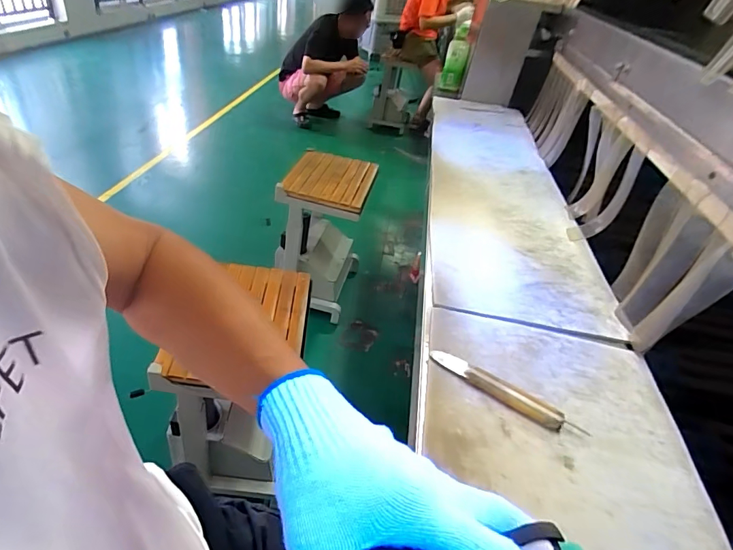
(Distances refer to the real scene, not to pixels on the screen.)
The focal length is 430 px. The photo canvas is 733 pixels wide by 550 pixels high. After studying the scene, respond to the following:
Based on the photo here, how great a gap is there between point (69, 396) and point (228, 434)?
0.739 m

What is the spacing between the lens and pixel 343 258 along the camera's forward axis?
1.727 meters

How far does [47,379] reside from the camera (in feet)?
0.934

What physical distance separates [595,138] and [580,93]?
0.525 ft

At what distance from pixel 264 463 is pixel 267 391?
857 mm

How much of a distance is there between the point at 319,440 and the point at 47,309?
0.685ft

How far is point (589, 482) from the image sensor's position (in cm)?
48.7

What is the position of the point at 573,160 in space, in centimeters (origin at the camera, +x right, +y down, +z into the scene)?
(53.5, -30.0, 120.2)

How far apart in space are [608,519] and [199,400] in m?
0.750

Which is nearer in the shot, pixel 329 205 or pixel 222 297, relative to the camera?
pixel 222 297

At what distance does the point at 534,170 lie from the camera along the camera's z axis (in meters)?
1.205

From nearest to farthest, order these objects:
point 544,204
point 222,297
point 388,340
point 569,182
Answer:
point 222,297 → point 544,204 → point 569,182 → point 388,340

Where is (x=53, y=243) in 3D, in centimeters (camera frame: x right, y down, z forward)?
(-20.6, -2.1, 26.1)

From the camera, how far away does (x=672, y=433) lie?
1.826 feet

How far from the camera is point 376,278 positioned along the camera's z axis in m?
1.944

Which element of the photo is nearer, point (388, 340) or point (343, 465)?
point (343, 465)

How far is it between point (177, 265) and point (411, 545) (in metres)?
0.267

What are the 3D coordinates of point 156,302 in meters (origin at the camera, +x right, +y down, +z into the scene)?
(-0.180, 0.024, 0.349)

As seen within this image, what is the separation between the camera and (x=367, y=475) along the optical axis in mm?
236

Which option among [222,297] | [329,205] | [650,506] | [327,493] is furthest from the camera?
[329,205]

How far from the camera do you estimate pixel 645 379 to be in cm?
62.3

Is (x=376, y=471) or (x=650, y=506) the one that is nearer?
(x=376, y=471)

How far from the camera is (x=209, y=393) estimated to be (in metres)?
0.797
